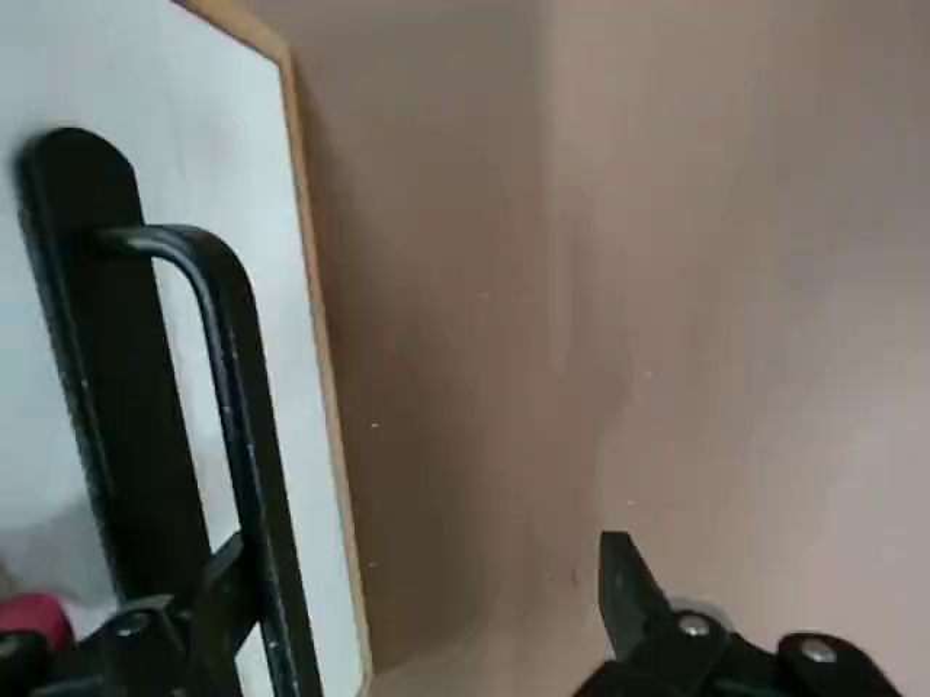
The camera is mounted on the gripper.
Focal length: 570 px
Work out how far the drawer near (188, 60) is from the camera's viewpoint. (in cm)
Answer:
Approximately 18 centimetres
How far from the tips of my gripper is the black handle near (231, 334)? (in cm)
Answer:
Approximately 8 centimetres
How far should the hand move laterally to line up with the drawer near (188, 60)? (in cm)
Answer:
8 centimetres to the left
up or down in the cam view to aim at the drawer near (188, 60)
Answer:
Up
